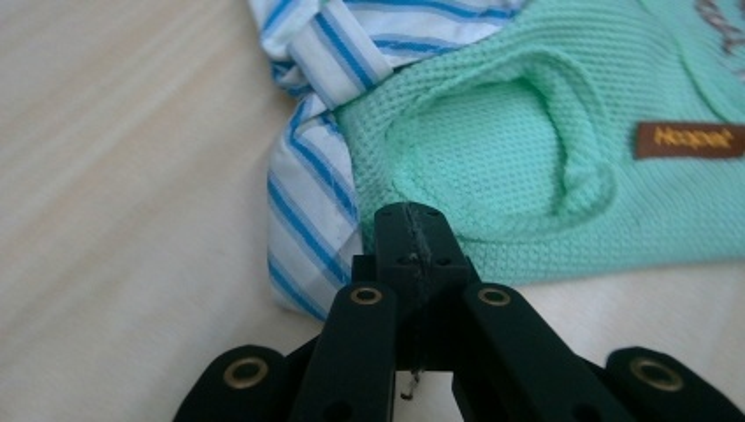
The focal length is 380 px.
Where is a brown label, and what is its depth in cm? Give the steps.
Location: (689, 139)
Opposite edges: (689, 123), (689, 155)
Size in pixels = 155 − 123 = 32 px
True size ≈ 1.1 cm
Distance from the camera = focal length × true size / size in pixels = 380 × 1.1 / 32 = 13.1 cm
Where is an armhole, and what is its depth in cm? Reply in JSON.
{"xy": [492, 166], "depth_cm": 11.5}
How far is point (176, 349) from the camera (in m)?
0.10
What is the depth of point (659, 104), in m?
0.13
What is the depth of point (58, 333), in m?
0.10
